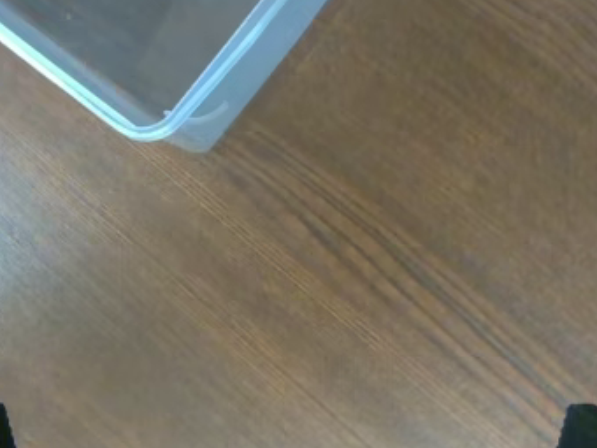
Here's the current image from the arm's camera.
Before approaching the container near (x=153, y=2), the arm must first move 80 mm to the left and 48 mm up.
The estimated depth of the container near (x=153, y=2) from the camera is 354 mm.
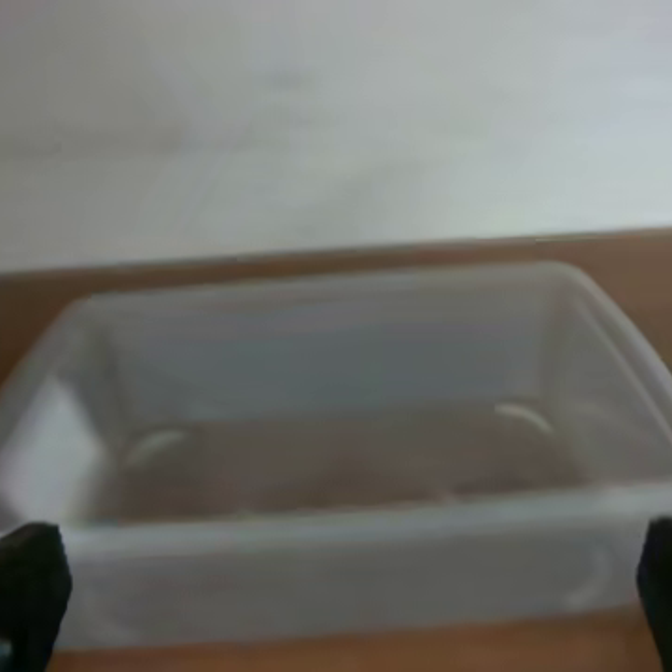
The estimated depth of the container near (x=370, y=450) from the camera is 392 mm.
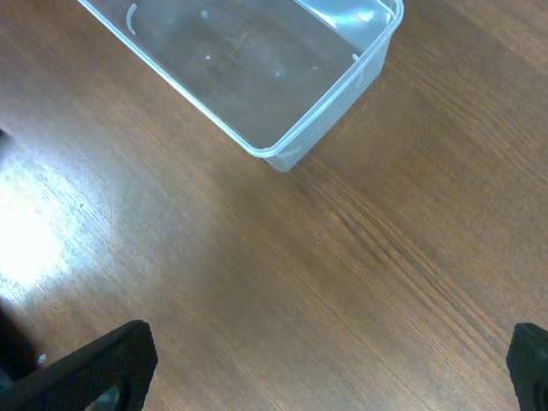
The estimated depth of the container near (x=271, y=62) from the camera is 422 mm.
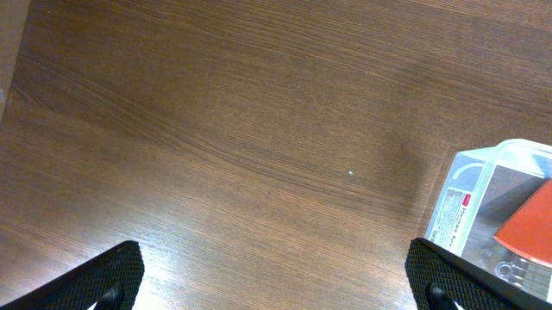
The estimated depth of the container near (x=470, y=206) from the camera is 251 mm.
